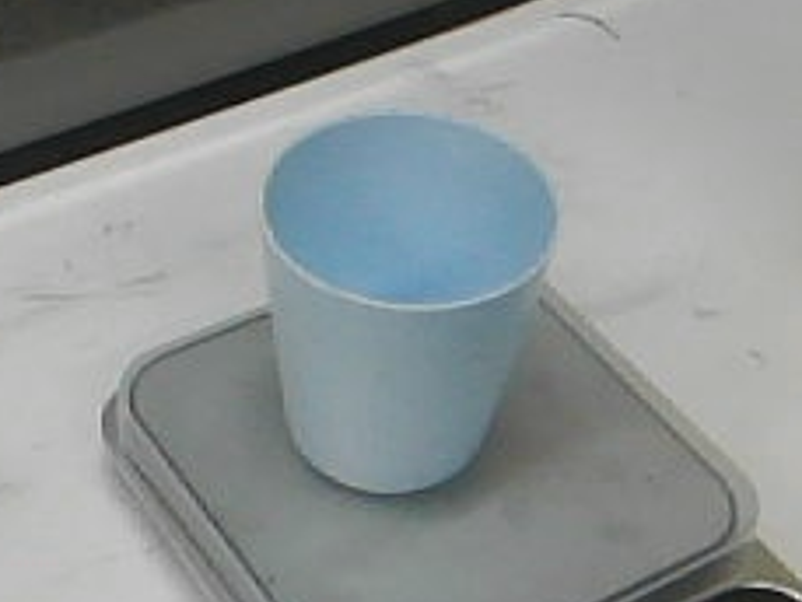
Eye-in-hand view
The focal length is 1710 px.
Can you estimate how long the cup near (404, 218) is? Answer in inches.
3.9 in
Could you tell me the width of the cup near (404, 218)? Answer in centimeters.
6.4 cm
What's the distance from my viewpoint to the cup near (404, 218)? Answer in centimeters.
46.0 cm
